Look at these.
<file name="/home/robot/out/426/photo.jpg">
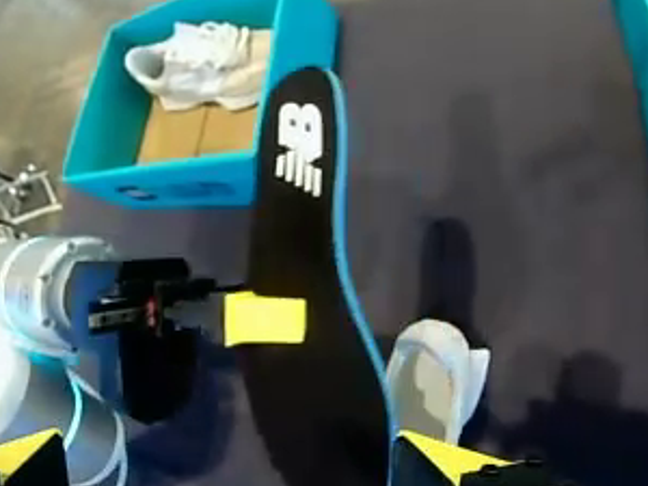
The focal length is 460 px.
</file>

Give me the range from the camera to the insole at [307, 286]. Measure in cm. roughly 22.7cm
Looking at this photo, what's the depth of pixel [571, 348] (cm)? roughly 39.8cm
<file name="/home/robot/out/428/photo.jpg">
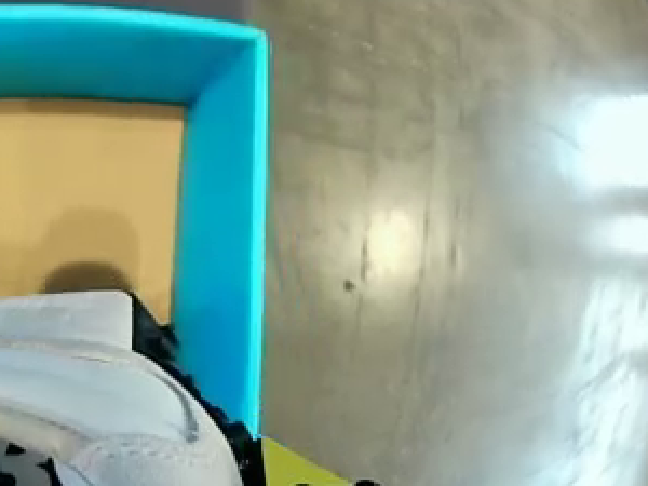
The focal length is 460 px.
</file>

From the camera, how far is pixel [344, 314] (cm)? roughly 137.2cm
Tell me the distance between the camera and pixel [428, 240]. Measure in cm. roughly 155.4cm
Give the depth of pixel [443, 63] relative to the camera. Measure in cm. roughly 160.8cm
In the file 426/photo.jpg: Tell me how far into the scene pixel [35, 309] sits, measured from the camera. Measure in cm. roughly 29.1cm
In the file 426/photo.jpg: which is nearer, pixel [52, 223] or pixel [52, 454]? pixel [52, 454]
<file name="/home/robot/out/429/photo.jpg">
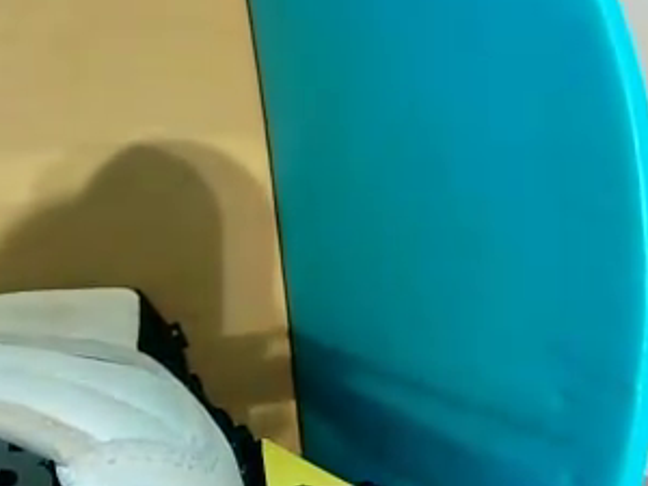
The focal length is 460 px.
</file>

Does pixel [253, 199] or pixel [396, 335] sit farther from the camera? pixel [253, 199]
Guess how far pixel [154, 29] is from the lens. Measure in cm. roughly 15.1cm
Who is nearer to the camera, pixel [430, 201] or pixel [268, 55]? pixel [430, 201]
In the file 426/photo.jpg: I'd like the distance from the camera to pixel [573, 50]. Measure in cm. roughly 46.5cm
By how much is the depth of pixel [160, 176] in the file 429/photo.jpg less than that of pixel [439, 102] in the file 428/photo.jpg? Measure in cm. 143.5cm
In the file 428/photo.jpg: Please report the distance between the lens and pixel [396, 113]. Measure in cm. roughly 147.5cm
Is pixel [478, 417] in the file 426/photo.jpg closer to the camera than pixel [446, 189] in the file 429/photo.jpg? no
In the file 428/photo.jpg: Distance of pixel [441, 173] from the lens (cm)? roughly 158.5cm
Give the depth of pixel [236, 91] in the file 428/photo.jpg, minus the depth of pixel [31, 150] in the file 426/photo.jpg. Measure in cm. -229.9cm
